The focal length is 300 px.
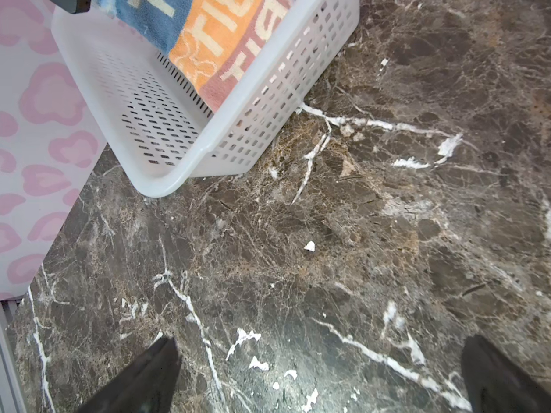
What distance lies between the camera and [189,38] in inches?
11.62

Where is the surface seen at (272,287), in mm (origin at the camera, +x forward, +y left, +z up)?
(286, 0, -70)

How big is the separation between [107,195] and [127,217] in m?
0.06

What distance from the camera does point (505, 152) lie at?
192 mm

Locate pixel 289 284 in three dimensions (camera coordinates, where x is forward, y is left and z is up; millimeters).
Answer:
(276, -16, -66)

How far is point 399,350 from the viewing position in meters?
0.22

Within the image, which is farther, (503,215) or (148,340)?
(148,340)

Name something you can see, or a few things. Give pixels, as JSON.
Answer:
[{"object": "white basket", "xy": [310, 36]}]

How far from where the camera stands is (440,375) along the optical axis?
7.85 inches

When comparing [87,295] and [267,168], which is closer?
[267,168]

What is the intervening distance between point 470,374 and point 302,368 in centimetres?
19.4

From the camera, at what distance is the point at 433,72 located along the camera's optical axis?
22.8cm

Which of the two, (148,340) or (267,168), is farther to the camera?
(148,340)

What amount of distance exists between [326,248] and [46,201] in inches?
20.21

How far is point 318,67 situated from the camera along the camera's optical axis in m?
0.27

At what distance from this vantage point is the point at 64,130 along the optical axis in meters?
0.51

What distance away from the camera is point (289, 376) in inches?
10.41

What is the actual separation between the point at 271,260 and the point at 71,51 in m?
0.31
